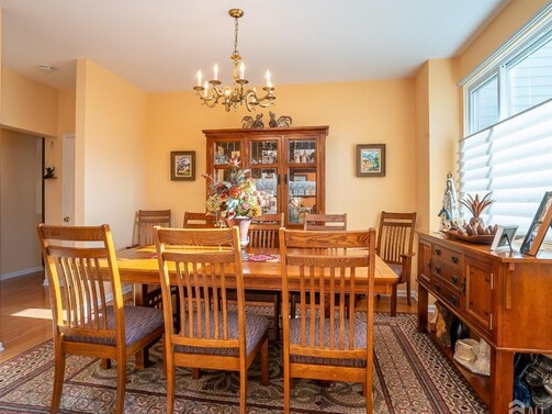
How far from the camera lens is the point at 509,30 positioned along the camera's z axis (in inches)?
90.0

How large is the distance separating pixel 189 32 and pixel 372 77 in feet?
7.19

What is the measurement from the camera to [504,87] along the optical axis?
96.8 inches

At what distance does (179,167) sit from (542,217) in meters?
3.80

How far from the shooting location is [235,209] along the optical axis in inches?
81.1

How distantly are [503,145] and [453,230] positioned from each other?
90 cm

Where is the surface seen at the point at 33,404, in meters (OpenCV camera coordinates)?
(-1.35, 1.10, 1.73)

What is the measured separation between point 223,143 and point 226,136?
10cm

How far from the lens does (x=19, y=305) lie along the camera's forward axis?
334 centimetres

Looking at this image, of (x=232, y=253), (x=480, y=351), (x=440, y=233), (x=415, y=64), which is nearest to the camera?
(x=232, y=253)

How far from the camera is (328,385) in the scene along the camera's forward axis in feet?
6.31

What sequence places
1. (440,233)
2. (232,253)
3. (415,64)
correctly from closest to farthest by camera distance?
(232,253) → (440,233) → (415,64)

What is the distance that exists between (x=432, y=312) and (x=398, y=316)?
0.36 m

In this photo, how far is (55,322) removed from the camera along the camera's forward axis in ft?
5.36

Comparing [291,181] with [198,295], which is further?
[291,181]

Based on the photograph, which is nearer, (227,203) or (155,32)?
(227,203)

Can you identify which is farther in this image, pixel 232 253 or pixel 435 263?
pixel 435 263

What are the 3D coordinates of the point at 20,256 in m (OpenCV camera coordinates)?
(-3.84, 0.74, 4.62)

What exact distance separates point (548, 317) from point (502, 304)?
0.20 m

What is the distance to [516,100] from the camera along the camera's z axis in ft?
7.60

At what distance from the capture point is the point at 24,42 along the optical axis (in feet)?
9.27

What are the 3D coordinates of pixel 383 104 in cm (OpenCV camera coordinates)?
(132, -126, 378)

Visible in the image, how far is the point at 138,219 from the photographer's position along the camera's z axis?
162 inches
